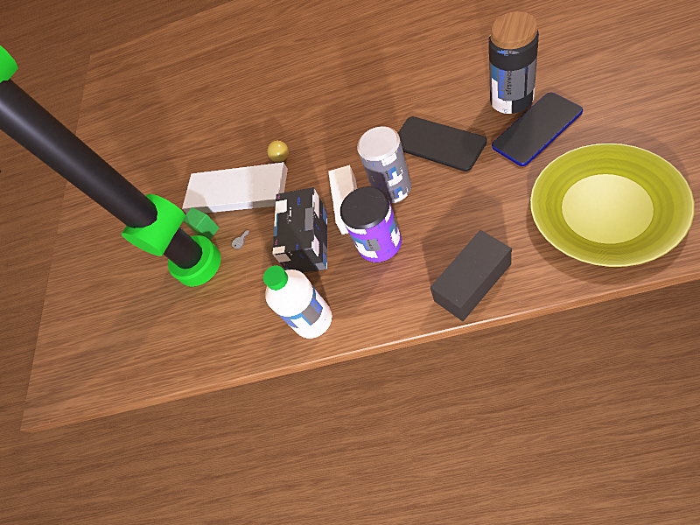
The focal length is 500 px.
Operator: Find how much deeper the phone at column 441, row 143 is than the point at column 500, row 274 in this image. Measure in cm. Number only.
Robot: 13.8
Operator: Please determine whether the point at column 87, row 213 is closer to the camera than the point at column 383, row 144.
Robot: no
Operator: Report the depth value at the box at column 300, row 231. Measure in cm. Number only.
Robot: 77.1
